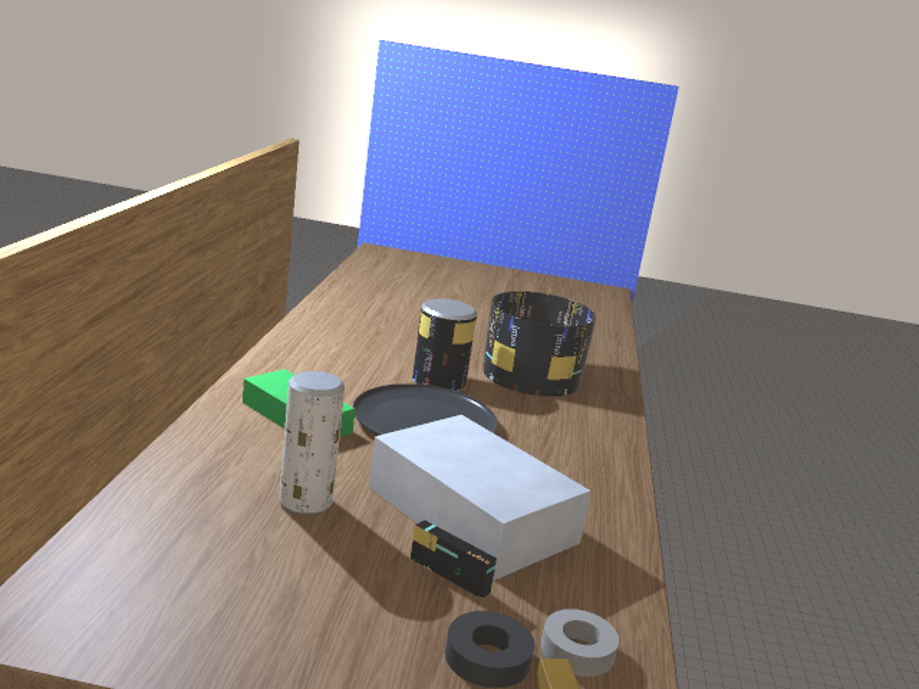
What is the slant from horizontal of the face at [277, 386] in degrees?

1

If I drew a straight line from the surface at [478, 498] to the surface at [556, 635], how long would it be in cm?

15.4

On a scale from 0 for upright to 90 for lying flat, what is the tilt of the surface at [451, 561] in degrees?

0

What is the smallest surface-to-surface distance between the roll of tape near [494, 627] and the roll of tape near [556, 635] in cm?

1.3

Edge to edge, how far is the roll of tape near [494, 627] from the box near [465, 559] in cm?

4.1

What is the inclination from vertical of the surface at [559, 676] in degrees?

90

